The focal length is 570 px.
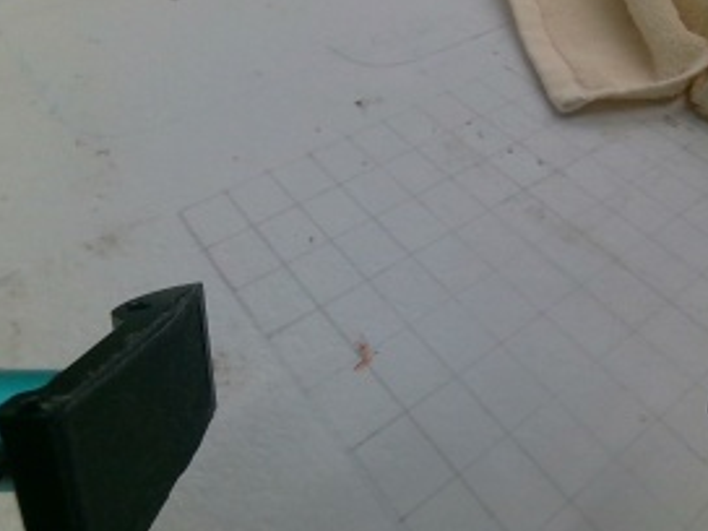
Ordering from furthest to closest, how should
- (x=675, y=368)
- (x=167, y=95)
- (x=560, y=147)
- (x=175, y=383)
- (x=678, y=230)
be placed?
(x=167, y=95) > (x=560, y=147) > (x=678, y=230) > (x=675, y=368) > (x=175, y=383)

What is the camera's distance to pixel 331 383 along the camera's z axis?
17.4 cm

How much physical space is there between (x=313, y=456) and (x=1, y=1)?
1.104 ft

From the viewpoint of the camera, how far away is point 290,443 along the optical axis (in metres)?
0.162

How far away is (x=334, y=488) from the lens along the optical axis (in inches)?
6.01

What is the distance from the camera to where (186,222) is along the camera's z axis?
0.726ft

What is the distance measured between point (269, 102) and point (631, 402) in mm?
202

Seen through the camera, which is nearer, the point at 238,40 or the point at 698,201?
the point at 698,201

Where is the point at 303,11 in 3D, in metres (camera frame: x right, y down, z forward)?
(-0.028, -0.144, 0.329)

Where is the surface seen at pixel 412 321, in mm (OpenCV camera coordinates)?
(20, 19, 187)

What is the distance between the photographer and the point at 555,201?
0.726 ft

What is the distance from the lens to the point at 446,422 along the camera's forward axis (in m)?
0.163

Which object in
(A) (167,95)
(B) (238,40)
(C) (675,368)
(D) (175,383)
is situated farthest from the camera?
(B) (238,40)

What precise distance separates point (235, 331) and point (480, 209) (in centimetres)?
10.4

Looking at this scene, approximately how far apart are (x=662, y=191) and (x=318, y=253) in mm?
143

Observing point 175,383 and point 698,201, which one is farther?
point 698,201

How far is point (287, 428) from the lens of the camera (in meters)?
0.165

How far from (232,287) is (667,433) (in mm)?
146

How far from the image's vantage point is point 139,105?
273 millimetres

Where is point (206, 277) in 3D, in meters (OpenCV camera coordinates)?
(-0.051, 0.004, 0.204)

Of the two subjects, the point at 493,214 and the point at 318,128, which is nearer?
the point at 493,214

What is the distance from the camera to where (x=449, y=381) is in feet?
0.563

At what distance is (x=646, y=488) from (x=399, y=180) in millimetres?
143
